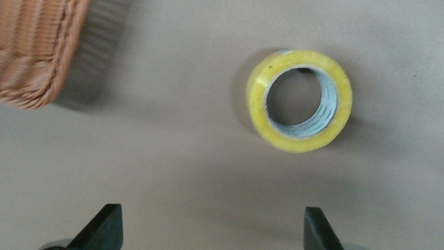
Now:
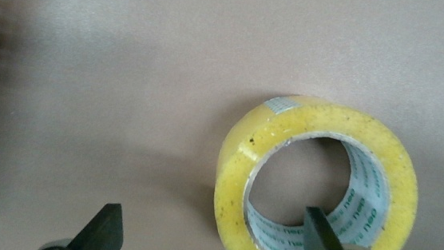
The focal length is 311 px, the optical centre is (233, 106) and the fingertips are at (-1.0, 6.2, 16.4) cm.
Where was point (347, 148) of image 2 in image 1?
[319, 78]
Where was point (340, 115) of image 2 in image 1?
[315, 56]
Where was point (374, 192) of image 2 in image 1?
[331, 101]
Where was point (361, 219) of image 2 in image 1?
[324, 116]
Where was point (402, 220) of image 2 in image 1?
[343, 113]
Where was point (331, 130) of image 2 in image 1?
[310, 64]
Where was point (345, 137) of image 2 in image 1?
[317, 68]
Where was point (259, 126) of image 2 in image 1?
[274, 60]
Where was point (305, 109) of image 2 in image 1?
[297, 52]
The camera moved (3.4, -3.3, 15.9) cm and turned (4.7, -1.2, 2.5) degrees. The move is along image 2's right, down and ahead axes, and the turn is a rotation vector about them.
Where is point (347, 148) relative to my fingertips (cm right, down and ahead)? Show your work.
Same point in image 1: (319, 78)
Lens distortion: small
With the camera's turn undone = (319, 78) rotated by (-4.7, 1.2, -2.5) degrees = (325, 100)
Disparity in y = 100 - 148 = -48 px
Pixels from centre = 100 - 106 = -6 px
Depth = (focal length * move down - pixels from centre * move ahead) / disparity = (311 * (-3.3) - (-6) * 15.9) / (-48) = (-1026.3 - (-95.4)) / (-48) = -930.9 / (-48) = 19.4 cm
Right of the camera = (x - centre x) * depth / focal length = (347 - 233) * 19.4 / 311 = 7.1 cm
Down from the camera = (y - centre y) * depth / focal length = (148 - 106) * 19.4 / 311 = 2.6 cm
From the fingertips = (right, down, depth) - fingertips = (7.1, 2.6, 19.4) - (-1.0, 6.2, 16.4) = (8.1, -3.6, 3.0) cm
Is that point where the fingertips would close? no
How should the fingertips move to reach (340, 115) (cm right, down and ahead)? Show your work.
Same point in image 1: (315, 56)
Lens distortion: small
With the camera's turn undone = (315, 56) rotated by (-4.7, 1.2, -2.5) degrees = (319, 78)
Disparity in y = 78 - 115 = -37 px
Pixels from centre = 78 - 106 = -28 px
Depth = (focal length * move down - pixels from centre * move ahead) / disparity = (311 * (-3.3) - (-28) * 15.9) / (-37) = (-1026.3 - (-445.2)) / (-37) = -581.1 / (-37) = 15.7 cm
Right of the camera = (x - centre x) * depth / focal length = (340 - 233) * 15.7 / 311 = 5.4 cm
Down from the camera = (y - centre y) * depth / focal length = (115 - 106) * 15.7 / 311 = 0.5 cm
From the fingertips = (right, down, depth) - fingertips = (5.4, 0.5, 15.7) - (-1.0, 6.2, 16.4) = (6.4, -5.7, -0.7) cm
Is that point where the fingertips would close? no
